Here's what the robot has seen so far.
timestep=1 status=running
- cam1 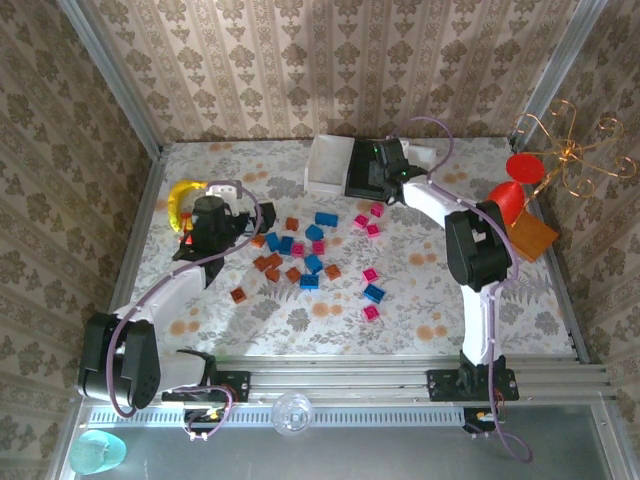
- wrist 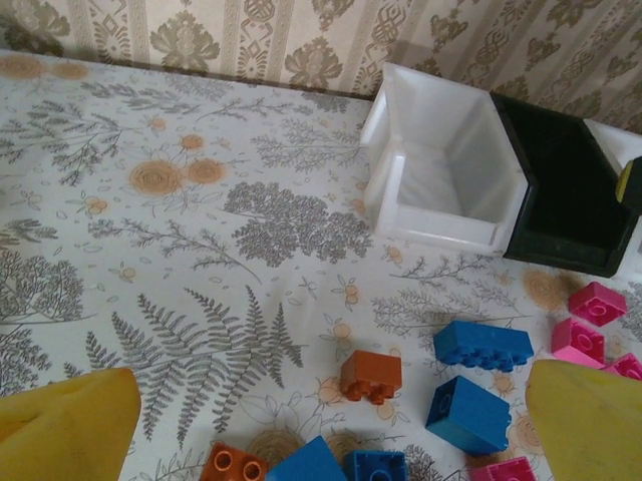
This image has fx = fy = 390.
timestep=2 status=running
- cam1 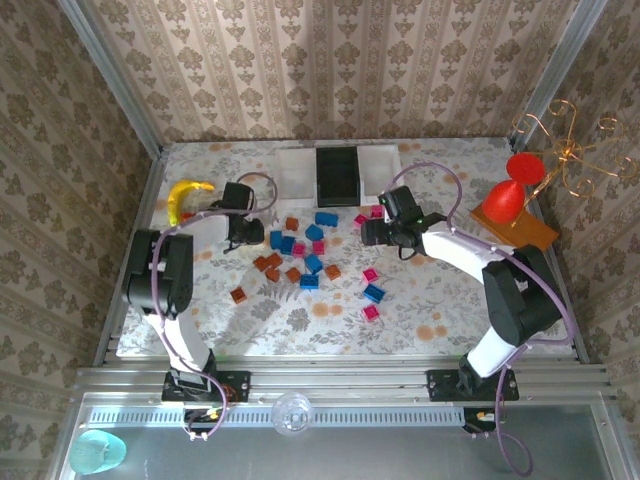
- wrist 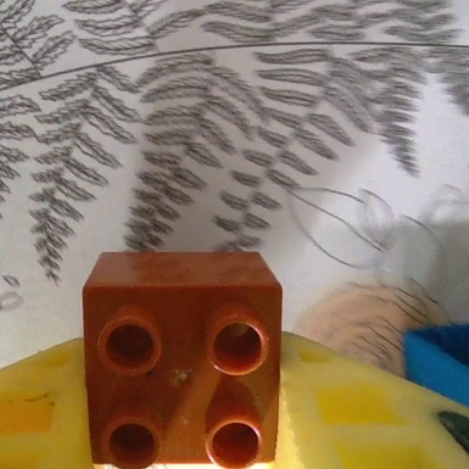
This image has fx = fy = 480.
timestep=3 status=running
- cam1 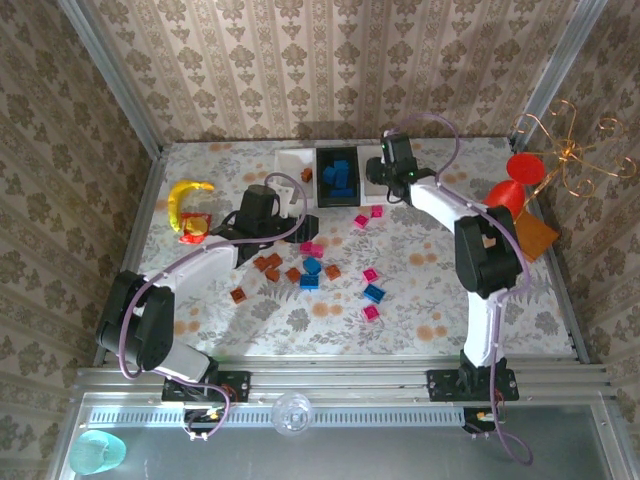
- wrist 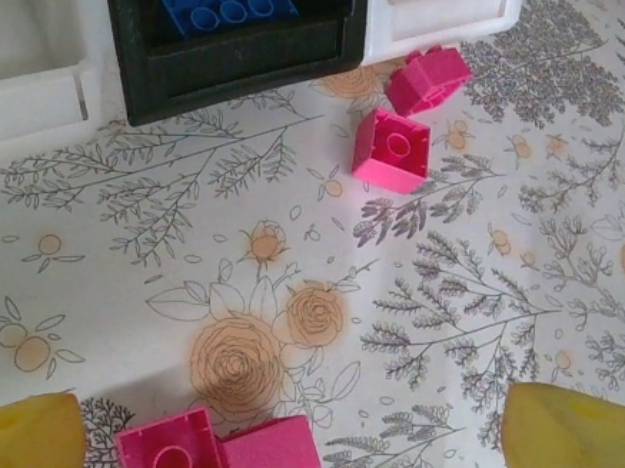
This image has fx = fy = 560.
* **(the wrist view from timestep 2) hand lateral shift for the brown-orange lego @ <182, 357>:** Left 1 mm
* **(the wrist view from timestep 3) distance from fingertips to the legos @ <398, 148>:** 204 mm
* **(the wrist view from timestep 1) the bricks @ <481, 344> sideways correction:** Right 110 mm
